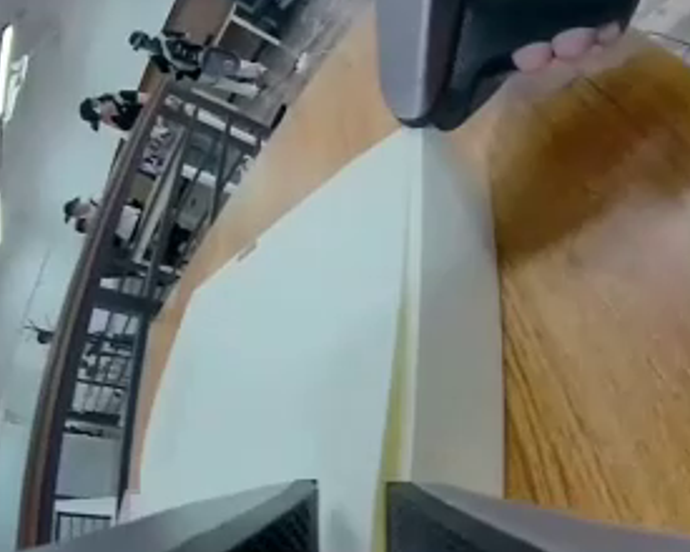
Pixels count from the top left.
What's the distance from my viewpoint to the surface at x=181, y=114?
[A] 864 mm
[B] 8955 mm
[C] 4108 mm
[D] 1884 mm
D
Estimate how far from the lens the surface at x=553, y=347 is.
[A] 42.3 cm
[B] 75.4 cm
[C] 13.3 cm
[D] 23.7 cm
C
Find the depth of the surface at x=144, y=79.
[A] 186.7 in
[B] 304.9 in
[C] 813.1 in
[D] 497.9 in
A
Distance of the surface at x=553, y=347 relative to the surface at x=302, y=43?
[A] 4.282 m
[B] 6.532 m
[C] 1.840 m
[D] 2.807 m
A
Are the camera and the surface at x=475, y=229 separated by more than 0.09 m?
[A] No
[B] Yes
B
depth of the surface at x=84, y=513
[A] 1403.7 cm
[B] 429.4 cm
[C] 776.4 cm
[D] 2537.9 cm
B
